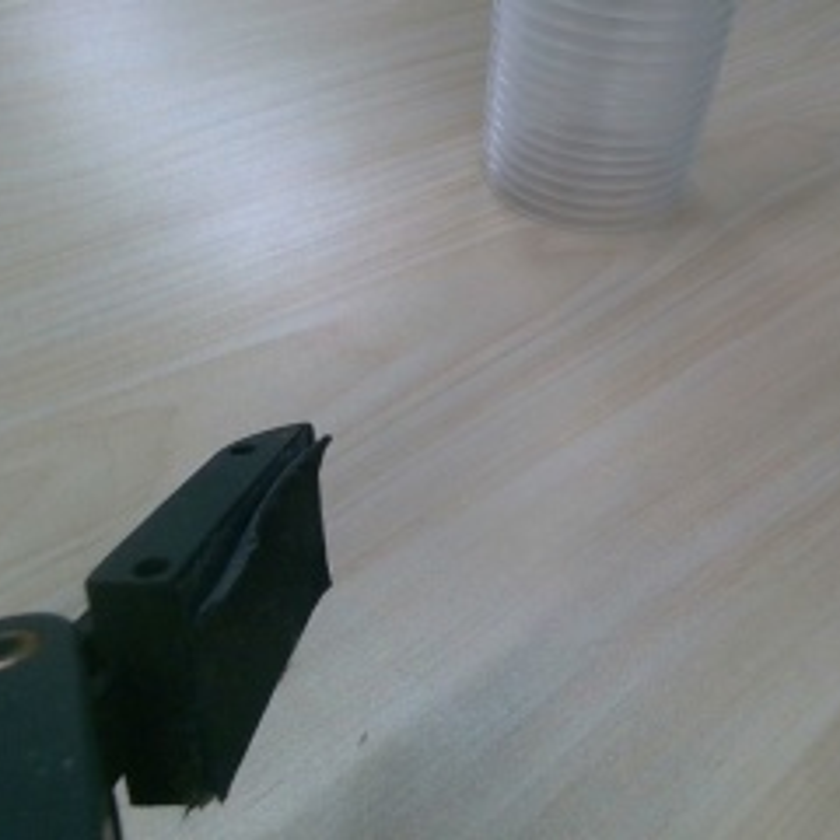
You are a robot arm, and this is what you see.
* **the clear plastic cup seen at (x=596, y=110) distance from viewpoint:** 0.21 meters.
